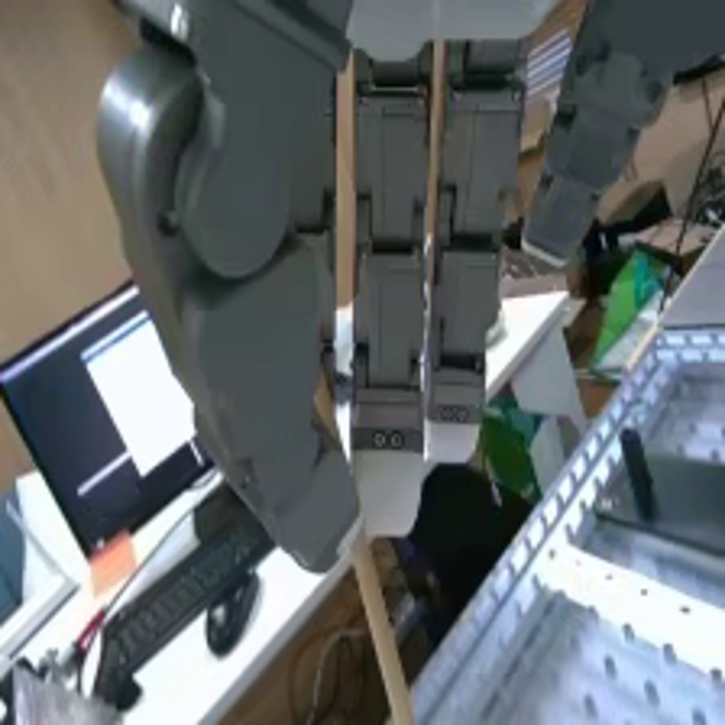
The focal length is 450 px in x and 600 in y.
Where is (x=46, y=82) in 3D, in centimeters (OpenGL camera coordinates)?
(-155.0, 101.6, -213.0)

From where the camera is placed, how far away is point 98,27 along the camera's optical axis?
2.218 m

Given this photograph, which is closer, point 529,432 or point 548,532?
point 548,532

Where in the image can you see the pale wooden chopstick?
(383, 635)

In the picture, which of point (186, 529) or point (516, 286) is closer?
point (186, 529)

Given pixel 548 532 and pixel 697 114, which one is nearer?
pixel 548 532

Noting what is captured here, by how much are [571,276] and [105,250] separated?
2.475 meters

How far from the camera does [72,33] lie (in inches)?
85.38

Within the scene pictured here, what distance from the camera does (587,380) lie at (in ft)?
6.592

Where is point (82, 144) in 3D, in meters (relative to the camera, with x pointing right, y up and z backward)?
(-1.435, 0.824, -2.215)

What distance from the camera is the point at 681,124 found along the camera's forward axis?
2.311m

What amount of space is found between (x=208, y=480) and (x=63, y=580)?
358 mm

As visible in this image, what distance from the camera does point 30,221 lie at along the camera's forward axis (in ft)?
6.993

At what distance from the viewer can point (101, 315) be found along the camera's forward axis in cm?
84.6

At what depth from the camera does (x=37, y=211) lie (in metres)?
2.143

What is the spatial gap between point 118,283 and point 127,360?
1733 millimetres

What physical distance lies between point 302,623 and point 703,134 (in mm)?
2692

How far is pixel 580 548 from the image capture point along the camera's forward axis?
1.197 ft
